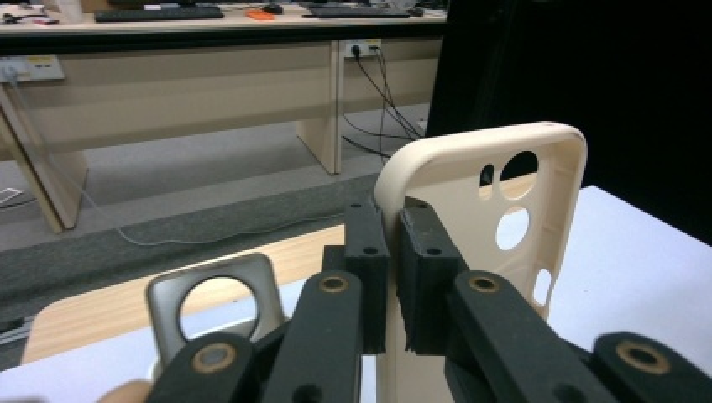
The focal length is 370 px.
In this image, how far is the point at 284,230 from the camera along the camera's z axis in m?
1.550

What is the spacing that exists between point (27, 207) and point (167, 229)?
68.2 cm

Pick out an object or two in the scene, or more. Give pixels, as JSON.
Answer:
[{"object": "beige phone case", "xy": [504, 227]}]

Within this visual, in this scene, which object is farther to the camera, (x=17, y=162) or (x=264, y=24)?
(x=17, y=162)

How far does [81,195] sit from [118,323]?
66.07 inches

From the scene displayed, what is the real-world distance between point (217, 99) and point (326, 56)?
19.63 inches

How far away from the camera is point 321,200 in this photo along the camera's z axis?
68.53 inches

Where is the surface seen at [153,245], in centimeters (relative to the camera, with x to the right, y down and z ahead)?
(-80.6, 17.6, 144.9)

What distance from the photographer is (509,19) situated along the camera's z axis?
1249 mm

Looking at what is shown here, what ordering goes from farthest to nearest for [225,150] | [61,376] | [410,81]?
[225,150] > [410,81] > [61,376]

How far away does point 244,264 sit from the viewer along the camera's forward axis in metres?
0.248

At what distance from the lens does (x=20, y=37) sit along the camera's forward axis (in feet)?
2.657

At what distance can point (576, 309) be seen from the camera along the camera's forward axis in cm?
39.5

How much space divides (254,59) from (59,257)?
3.510 feet

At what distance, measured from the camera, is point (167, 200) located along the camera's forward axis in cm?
170.0

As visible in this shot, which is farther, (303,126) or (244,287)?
(303,126)

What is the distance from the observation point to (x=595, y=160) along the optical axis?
1.133 metres

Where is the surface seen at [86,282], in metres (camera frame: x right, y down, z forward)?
(-0.952, 0.287, 1.278)
